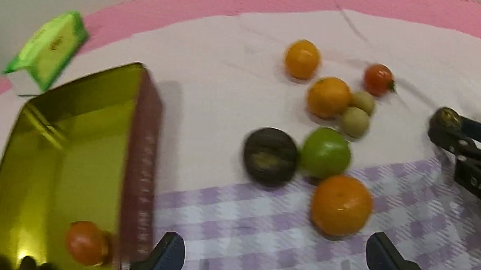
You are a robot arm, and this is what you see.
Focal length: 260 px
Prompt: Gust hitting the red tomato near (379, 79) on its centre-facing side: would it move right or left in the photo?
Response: right

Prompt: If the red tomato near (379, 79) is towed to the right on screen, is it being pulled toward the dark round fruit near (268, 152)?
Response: no

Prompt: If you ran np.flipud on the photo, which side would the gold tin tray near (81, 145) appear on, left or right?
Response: left

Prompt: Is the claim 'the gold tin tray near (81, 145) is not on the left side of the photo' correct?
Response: no

